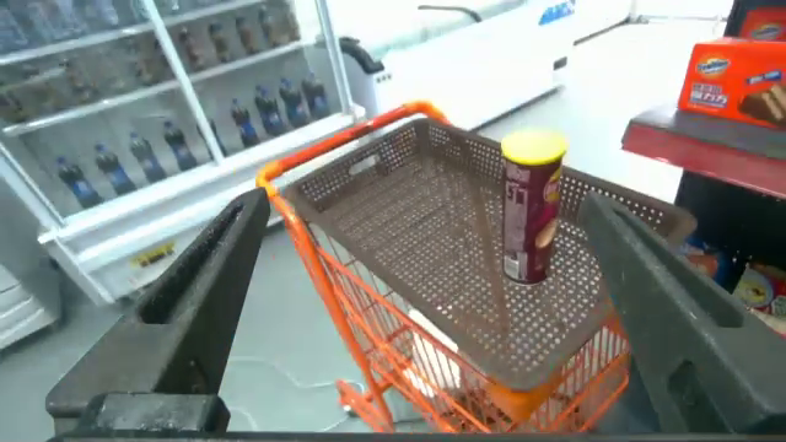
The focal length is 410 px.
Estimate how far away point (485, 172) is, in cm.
75.9
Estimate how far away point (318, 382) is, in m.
1.303
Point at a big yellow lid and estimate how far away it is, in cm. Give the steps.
Location: (533, 147)
Edge pixels: (501, 147), (566, 147)
Span in pixels = 566 - 501 = 65 px
Physical span ≈ 7.1 cm
Distance = focal length * physical span / span in pixels = 410 * 7.1 / 65 = 44.8 cm
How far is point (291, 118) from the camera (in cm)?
177.1
